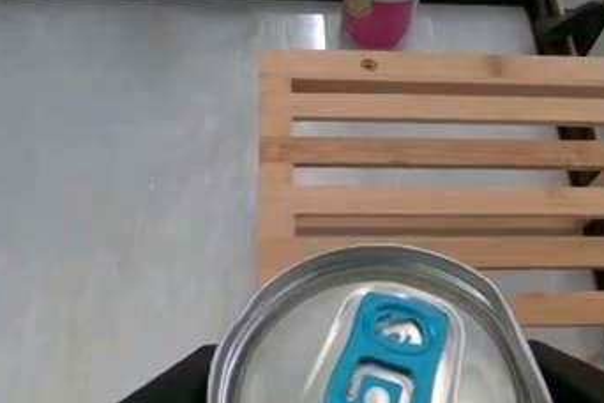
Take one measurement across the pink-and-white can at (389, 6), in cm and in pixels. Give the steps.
Actual size ≈ 6.2 cm
Endpoints: (343, 6), (415, 6)
Apparent size = 415 − 343 = 72 px
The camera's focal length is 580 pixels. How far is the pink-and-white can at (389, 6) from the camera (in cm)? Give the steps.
Distance = focal length × actual size / apparent size = 580 × 6.2 / 72 = 49.9 cm
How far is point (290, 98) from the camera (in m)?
0.290
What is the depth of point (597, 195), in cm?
27.4
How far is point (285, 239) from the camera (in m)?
0.259
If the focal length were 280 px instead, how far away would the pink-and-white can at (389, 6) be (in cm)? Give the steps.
Distance = focal length × actual size / apparent size = 280 × 6.2 / 72 = 24.1 cm
